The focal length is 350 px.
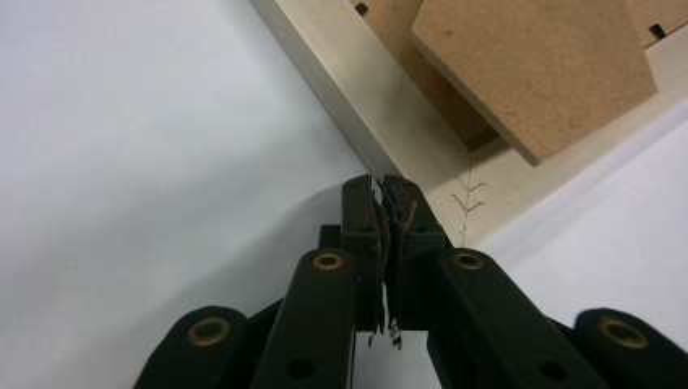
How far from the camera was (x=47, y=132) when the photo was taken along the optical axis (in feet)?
0.381

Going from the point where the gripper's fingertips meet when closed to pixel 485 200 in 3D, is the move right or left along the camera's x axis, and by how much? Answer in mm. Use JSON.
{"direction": "right", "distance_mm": 38}

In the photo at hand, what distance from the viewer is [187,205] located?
112mm

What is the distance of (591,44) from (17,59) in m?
0.182

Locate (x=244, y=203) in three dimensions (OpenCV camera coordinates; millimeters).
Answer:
(-32, 3, 114)

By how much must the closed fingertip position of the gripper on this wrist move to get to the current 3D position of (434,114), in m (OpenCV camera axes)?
(0.022, -0.031, 0.015)

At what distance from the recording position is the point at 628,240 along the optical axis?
12.3cm

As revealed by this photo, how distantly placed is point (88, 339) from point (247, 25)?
12.0 centimetres

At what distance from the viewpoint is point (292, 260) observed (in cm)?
11.0

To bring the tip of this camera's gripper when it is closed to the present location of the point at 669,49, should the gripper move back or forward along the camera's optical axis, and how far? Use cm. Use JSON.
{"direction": "forward", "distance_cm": 3.2}

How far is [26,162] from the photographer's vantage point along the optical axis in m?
0.112

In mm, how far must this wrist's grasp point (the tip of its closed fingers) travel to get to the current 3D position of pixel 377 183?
12

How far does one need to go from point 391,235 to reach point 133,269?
0.077 meters

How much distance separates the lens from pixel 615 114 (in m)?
0.082

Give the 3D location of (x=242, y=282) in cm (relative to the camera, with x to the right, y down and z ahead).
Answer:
(-3.1, 2.6, 10.6)

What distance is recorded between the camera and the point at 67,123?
0.118m

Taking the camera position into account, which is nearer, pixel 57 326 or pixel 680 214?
pixel 57 326

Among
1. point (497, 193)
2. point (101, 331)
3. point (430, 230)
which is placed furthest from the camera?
point (497, 193)

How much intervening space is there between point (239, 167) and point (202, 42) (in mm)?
55

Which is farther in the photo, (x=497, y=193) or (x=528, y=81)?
(x=497, y=193)

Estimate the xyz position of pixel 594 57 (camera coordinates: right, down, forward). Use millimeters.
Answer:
(62, -34, 86)

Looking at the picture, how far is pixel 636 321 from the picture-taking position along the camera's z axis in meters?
0.059

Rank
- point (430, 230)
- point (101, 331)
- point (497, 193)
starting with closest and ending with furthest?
point (430, 230) < point (101, 331) < point (497, 193)

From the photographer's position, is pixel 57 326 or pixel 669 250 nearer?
pixel 57 326

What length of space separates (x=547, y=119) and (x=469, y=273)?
1.61 inches

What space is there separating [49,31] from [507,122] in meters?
0.160

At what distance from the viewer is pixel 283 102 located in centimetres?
12.9
